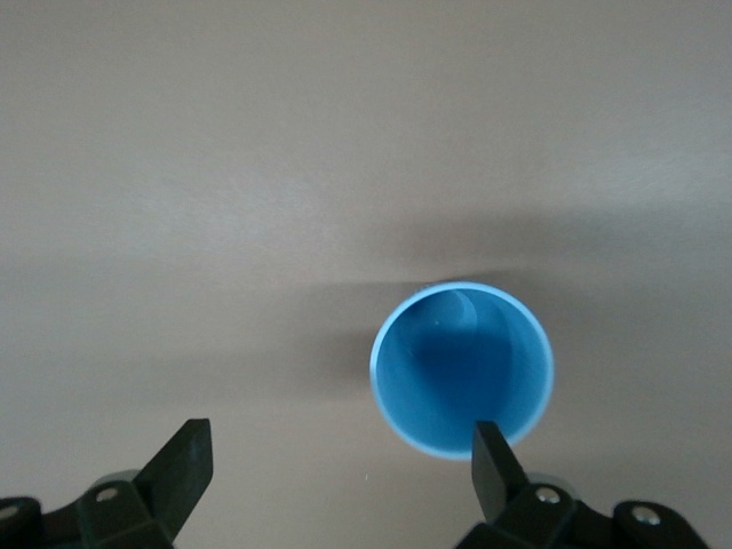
Are the camera and the surface at 673,407 more than 5 inches apart? Return JSON.
=> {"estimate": true}
I want to know how far the surface at 561,353 is from the camera. Answer in inches. Return JSON.
=> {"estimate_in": 11.8}
Estimate the real-world distance between the surface at 577,249 and the surface at 561,353. Answer in inches. Return JSON.
=> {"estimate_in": 2.8}
Camera-to-surface at 710,237 range, in inches? Return JSON.
=> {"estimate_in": 11.3}
